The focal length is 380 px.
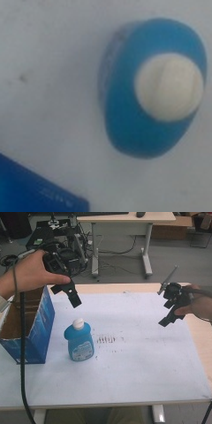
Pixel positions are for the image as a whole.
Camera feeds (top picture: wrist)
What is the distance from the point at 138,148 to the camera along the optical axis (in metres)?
0.22

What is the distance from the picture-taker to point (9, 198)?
11.97 inches

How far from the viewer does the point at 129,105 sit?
19.6 cm

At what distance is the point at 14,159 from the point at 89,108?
8.8 centimetres

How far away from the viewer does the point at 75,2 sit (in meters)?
0.35

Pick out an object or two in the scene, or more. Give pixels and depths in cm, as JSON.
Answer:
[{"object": "bottle", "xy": [153, 84], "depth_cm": 17.7}]

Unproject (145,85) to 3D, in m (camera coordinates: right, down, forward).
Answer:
(0.019, -0.010, 0.180)

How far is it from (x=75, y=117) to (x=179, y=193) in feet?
0.43

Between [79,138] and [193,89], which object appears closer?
[193,89]

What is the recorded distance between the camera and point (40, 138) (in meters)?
0.37

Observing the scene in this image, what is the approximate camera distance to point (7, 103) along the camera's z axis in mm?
366

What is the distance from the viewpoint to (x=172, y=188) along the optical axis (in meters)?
0.39

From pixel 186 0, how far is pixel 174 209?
21.0 centimetres

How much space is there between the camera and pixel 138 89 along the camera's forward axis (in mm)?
183

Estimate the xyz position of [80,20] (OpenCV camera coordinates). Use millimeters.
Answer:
(-24, -82, 356)

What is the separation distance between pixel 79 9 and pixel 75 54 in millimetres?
43
